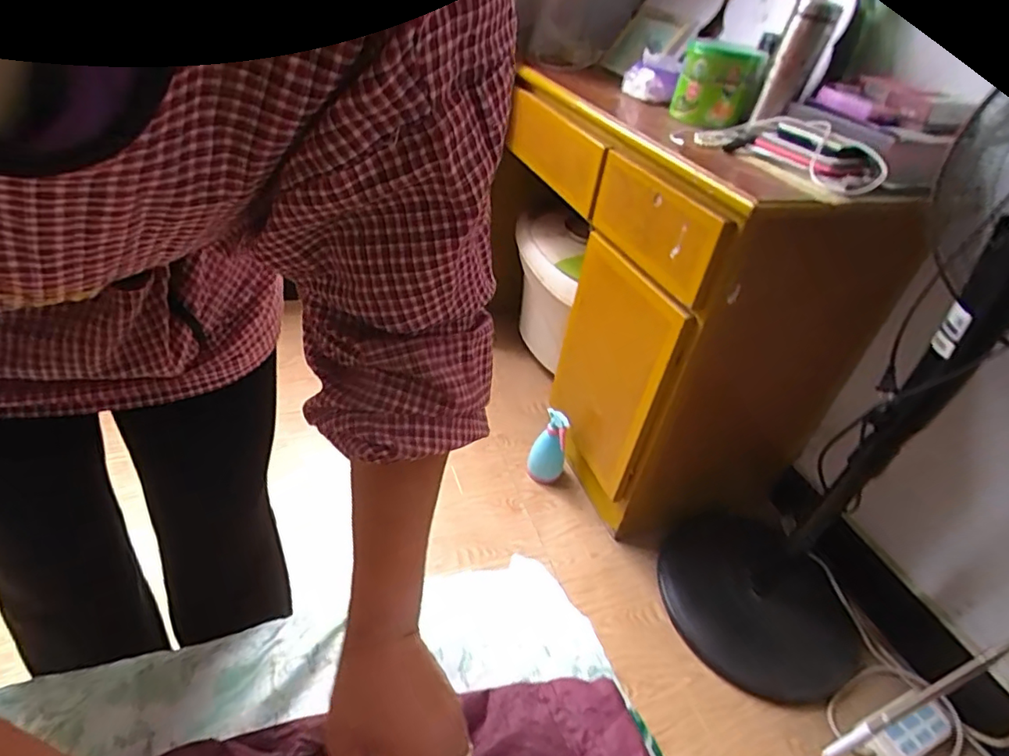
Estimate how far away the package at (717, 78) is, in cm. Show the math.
Opposite edges: (728, 42), (702, 129)
Real size: about 16.7 cm
Apparent size = sqrt((728 - 702)^2 + (129 - 42)^2) = 91 px
Focal length: about 560 px
Distance from the camera = focal length * real size / apparent size = 560 * 16.7 / 91 = 102.8 cm
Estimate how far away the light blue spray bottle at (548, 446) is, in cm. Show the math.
Opposite edges: (553, 408), (541, 483)
Real size: about 17.2 cm
Apparent size = sqrt((553 - 541)^2 + (483 - 408)^2) = 76 px
Distance from the camera = focal length * real size / apparent size = 560 * 17.2 / 76 = 126.7 cm
